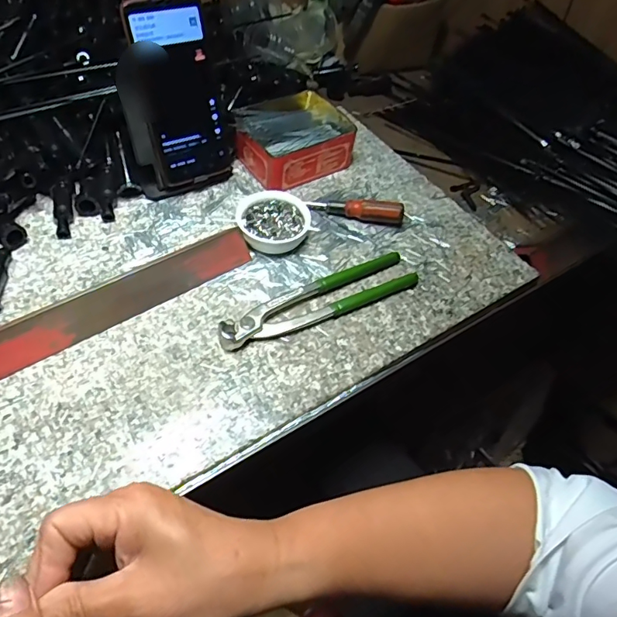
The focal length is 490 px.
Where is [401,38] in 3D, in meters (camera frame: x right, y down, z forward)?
(0.147, -0.431, 0.778)

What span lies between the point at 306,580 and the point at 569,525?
15.9cm

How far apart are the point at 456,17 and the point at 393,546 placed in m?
0.831

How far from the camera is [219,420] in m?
0.378

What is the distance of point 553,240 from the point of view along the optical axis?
0.586 m

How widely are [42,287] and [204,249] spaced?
150mm

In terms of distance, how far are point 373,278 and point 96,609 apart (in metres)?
0.355

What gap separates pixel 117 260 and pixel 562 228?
1.613 feet

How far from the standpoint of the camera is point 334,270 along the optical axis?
1.603 ft

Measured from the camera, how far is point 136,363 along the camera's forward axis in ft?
1.313

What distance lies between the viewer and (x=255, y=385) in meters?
0.400

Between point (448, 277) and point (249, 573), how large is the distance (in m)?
0.352

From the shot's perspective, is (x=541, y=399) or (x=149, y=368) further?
(x=541, y=399)

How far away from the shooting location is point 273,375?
1.339 feet

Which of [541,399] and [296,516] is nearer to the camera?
[296,516]

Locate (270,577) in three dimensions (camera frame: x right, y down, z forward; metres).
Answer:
(-0.019, 0.132, 0.242)

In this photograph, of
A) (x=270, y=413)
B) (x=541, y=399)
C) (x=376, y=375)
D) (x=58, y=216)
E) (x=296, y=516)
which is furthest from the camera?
(x=541, y=399)

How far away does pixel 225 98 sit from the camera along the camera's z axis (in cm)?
57.0

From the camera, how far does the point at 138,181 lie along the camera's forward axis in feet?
1.698

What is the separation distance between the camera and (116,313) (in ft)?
1.381

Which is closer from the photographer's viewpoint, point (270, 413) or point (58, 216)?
point (270, 413)

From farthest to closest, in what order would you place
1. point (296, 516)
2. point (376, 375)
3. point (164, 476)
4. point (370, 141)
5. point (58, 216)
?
point (370, 141), point (58, 216), point (376, 375), point (164, 476), point (296, 516)

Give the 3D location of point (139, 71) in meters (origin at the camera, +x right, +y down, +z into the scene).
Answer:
(-0.157, -0.220, 0.445)
